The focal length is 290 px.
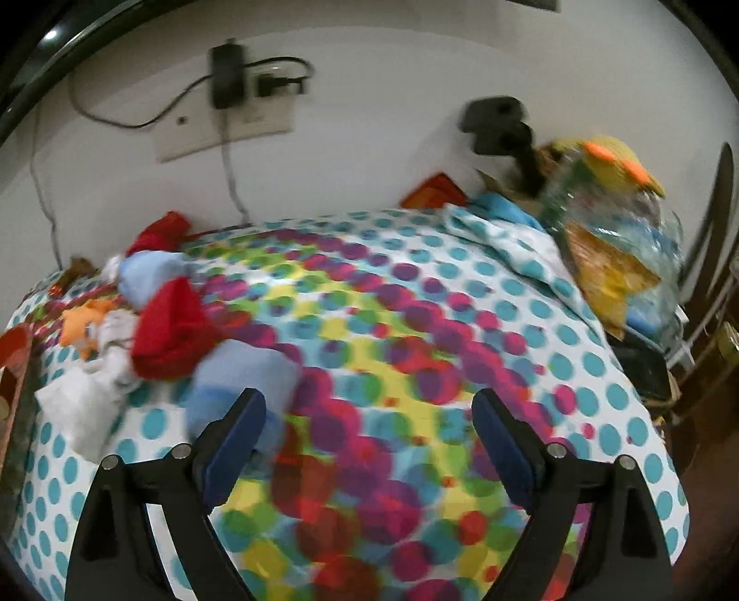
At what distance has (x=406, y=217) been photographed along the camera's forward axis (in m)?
0.337

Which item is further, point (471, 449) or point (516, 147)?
point (516, 147)

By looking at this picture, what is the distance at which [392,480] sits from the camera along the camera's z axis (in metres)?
0.127

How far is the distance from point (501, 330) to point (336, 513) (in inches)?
6.65

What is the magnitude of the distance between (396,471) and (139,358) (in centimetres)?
15.8

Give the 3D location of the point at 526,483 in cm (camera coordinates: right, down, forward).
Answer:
(4.5, 4.8, 6.1)

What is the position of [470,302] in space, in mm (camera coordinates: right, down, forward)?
(84, -9, 224)

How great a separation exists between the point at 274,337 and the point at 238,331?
32 millimetres

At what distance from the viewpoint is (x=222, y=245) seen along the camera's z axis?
29.8cm

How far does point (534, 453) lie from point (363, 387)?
11.6 cm

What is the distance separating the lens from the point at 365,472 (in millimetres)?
131

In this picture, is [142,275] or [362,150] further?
[362,150]

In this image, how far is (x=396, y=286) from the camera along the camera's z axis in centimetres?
23.9

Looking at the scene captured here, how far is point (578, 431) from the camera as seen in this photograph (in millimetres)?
135

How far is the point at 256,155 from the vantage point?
0.275 meters

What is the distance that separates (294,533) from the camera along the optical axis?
10.5 centimetres

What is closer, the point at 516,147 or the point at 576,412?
the point at 576,412

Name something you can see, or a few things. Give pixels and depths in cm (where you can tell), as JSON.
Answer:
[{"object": "red sock", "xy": [172, 329], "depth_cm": 12.7}, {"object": "plugged charger", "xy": [227, 84]}, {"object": "blue sock", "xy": [241, 380], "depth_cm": 12.6}]
